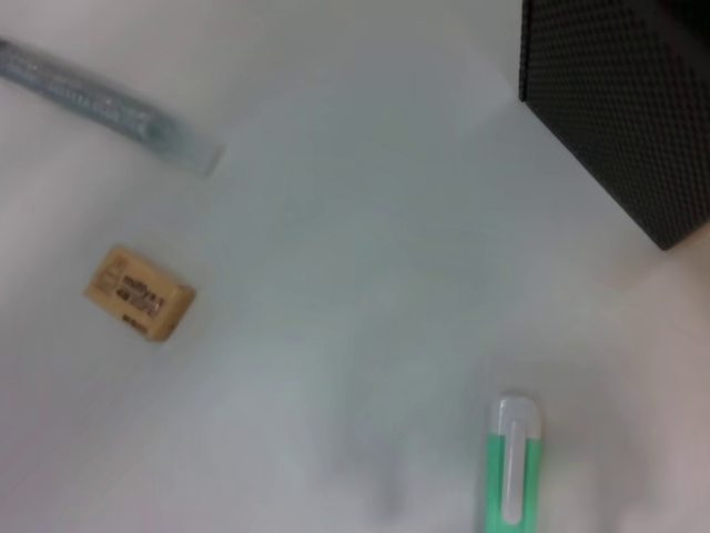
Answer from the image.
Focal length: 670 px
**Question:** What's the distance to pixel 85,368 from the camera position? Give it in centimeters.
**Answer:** about 24.7 cm

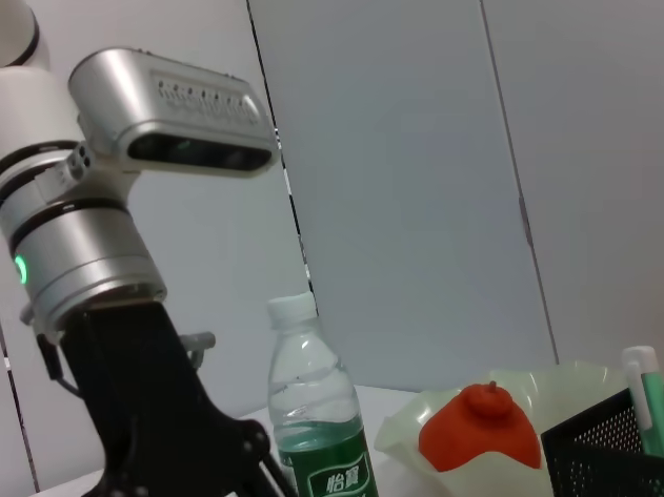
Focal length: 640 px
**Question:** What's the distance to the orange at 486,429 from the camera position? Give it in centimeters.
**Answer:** about 46.6 cm

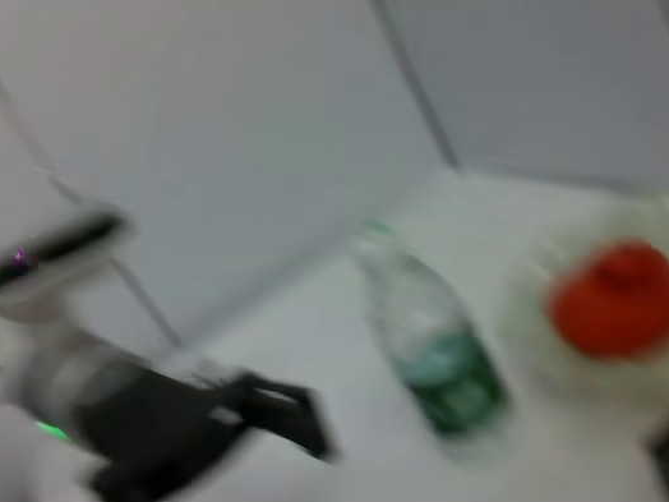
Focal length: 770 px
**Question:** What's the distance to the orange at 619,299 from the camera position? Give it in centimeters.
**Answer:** about 50.6 cm

